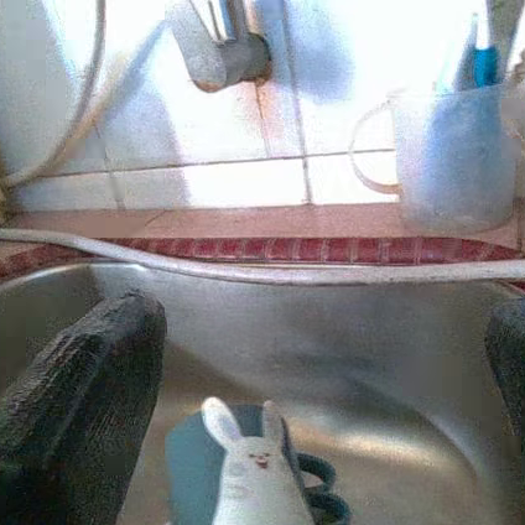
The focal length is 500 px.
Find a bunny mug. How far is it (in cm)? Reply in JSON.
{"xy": [237, 510], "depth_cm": 24.7}
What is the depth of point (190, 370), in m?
0.394
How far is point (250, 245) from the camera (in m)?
0.334
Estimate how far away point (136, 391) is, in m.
0.084
